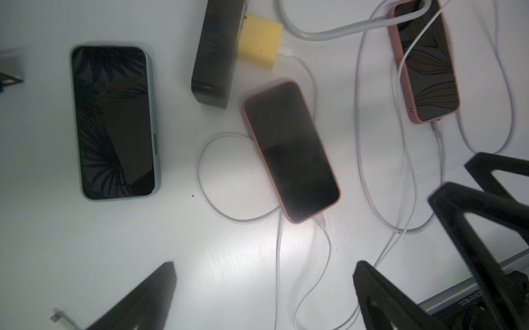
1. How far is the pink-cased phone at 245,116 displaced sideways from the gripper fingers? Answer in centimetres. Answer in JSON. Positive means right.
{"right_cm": -2.1}
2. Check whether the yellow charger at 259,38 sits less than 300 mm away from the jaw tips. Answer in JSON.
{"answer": true}
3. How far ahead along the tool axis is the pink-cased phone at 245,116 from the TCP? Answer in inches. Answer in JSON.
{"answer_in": 5.8}
